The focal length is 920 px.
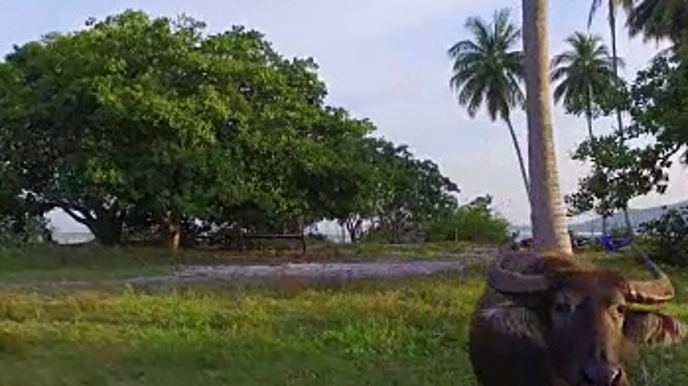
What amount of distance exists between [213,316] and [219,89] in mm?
14641

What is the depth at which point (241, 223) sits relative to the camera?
25.8 meters

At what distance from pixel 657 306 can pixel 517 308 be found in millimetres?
878

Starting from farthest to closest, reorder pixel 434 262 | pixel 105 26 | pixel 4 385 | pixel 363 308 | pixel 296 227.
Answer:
pixel 296 227, pixel 105 26, pixel 434 262, pixel 363 308, pixel 4 385

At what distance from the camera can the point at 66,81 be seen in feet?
75.5

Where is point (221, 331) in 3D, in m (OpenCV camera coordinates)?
(-1.19, 1.36, 8.92)

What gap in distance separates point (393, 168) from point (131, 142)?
900cm

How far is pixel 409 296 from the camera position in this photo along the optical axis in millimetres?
10795

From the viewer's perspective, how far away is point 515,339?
505 centimetres

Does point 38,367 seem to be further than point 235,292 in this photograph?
No

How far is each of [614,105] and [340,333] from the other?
456 inches

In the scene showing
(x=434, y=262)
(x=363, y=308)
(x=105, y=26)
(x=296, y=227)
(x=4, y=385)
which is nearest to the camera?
(x=4, y=385)

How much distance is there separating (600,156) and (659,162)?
4.03 ft

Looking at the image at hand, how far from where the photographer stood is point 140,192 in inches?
876

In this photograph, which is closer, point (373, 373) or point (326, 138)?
point (373, 373)

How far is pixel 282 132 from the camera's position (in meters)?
23.8

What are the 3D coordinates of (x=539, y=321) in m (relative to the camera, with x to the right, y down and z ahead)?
(1.03, 0.69, 4.86)

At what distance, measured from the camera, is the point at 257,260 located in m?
21.7

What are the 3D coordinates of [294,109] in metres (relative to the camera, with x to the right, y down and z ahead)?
(-1.32, -2.23, 24.72)

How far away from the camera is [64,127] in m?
23.3

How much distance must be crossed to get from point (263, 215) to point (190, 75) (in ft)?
13.5

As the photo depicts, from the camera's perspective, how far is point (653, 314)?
5112 mm
